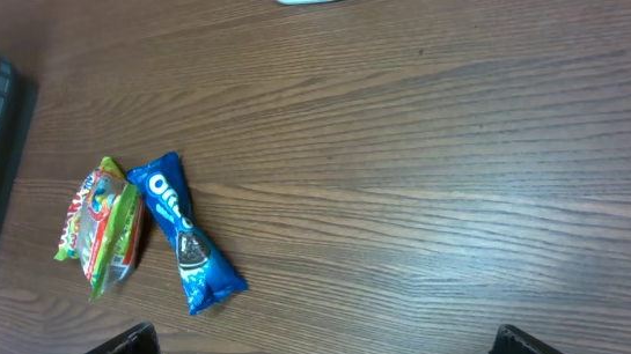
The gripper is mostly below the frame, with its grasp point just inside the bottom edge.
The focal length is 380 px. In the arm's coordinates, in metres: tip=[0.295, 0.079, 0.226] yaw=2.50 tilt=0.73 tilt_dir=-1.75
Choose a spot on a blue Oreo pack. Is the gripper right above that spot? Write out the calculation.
Blue Oreo pack: pixel (212, 279)
Spot straight below the gripper: (430, 306)
Error right in the picture ≈ -0.200 m
Error up in the picture ≈ 0.022 m
Picture right, in the arm's axes = (cos(yaw), sin(yaw)) = (cos(2.50), sin(2.50)) = (-0.801, 0.598)
Picture up, in the arm's axes = (-sin(yaw), cos(yaw)) = (-0.598, -0.801)
Move = error right × picture right + error up × picture up = -0.200 × (-0.801, 0.598) + 0.022 × (-0.598, -0.801) = (0.147, -0.137) m
Target = tip + move = (0.295, 0.079) + (0.147, -0.137) = (0.442, -0.058) m
Distance to move = √(0.147² + (-0.137)²) = 0.201 m
Lined up (within 0.02 m)? 0.201 ≥ 0.02, so no
